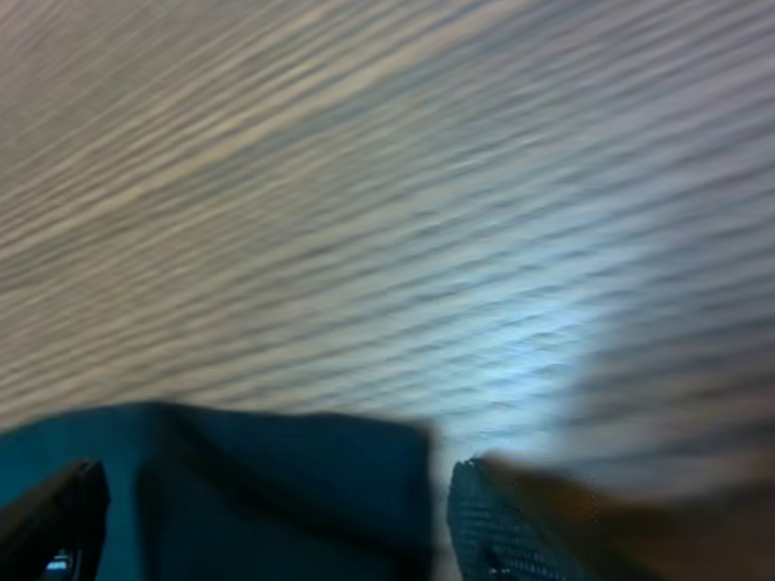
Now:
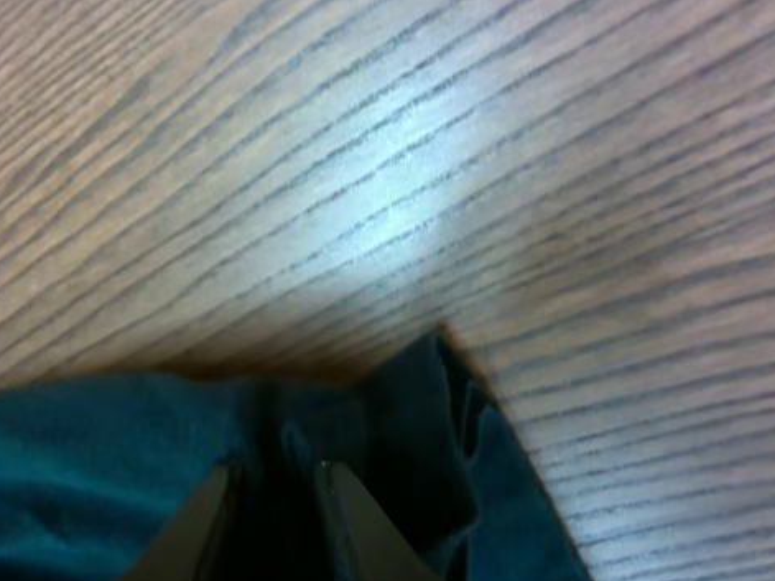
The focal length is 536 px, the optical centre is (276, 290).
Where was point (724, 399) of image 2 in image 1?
out of view
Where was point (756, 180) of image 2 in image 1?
out of view
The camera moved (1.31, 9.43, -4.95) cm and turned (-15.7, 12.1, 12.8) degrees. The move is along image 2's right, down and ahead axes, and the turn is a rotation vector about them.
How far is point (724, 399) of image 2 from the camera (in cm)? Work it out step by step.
Same point in image 1: out of view, so can't triangulate
Depth: about 14.1 cm
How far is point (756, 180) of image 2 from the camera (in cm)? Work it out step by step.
Same point in image 1: out of view, so can't triangulate
Depth: about 13.1 cm
